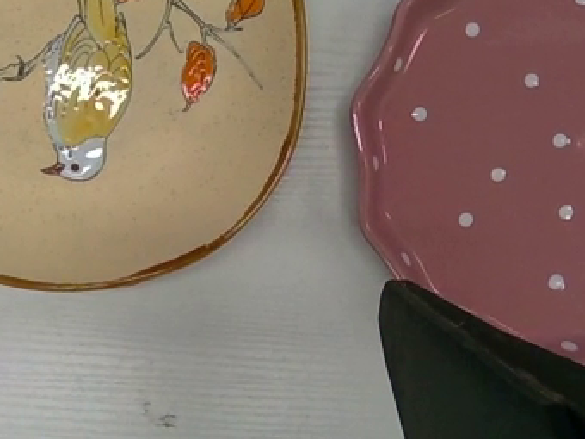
Question: In the image, does the pink plate seen at x=560, y=111 appear to the left of the gripper? Answer yes or no.
Answer: no

Question: which direction does the tan plate seen at x=66, y=14 need to be dragged to reach the pink plate seen at x=560, y=111, right or left?
Answer: right

Question: do the fingertips overshoot the pink plate seen at x=560, y=111 when the gripper goes 9 centimeters forward? Answer yes or no.
Answer: no

Question: With respect to the pink plate seen at x=560, y=111, does the tan plate seen at x=66, y=14 appear down or up in the frame?
Answer: up

